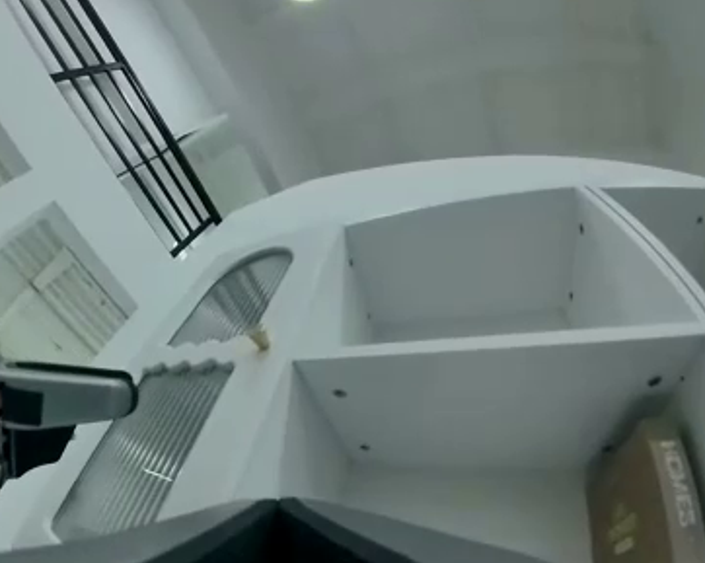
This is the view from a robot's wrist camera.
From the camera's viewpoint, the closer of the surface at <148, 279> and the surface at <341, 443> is the surface at <341, 443>.
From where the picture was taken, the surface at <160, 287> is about 5 feet away.
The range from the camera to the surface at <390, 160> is 15 feet.
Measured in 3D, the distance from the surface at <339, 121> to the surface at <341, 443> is 16 feet.
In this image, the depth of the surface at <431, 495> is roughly 1 foot.
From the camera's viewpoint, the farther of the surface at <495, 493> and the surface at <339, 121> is the surface at <339, 121>.
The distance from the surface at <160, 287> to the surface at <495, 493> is 6 feet.
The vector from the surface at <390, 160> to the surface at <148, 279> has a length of 13 feet.
